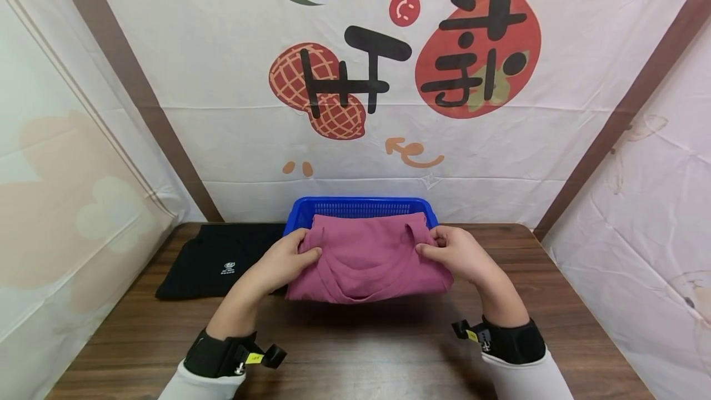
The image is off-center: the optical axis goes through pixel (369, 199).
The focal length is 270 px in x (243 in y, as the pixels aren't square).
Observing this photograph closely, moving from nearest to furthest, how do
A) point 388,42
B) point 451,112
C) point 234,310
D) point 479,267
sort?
point 234,310 → point 479,267 → point 388,42 → point 451,112

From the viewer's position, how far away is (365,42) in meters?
0.463

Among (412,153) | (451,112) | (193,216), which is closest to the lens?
(451,112)

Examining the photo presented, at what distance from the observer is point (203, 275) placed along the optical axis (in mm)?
595

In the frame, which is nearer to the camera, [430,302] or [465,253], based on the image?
[465,253]

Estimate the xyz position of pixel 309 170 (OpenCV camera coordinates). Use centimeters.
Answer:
(-14.2, -7.7, 63.6)

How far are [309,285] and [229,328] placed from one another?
0.415 ft

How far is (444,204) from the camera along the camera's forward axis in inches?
29.32

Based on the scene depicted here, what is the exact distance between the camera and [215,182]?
24.78 inches

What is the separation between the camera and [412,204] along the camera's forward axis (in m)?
0.718

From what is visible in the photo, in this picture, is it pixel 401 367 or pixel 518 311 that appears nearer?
pixel 518 311

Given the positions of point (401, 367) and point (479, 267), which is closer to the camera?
point (479, 267)

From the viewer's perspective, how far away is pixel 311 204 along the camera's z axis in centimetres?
69.3

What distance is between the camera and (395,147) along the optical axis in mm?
619

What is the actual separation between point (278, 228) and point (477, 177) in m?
0.555

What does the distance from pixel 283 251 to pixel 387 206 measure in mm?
375

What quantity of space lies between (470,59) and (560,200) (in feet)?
1.694

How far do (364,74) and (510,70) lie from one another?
0.286m

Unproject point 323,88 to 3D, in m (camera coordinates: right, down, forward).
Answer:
(-0.086, -0.233, 0.506)

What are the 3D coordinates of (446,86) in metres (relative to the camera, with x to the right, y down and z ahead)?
(0.155, -0.249, 0.531)

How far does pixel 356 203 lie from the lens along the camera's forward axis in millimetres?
722

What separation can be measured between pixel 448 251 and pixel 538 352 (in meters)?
0.184

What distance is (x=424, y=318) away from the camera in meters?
0.562
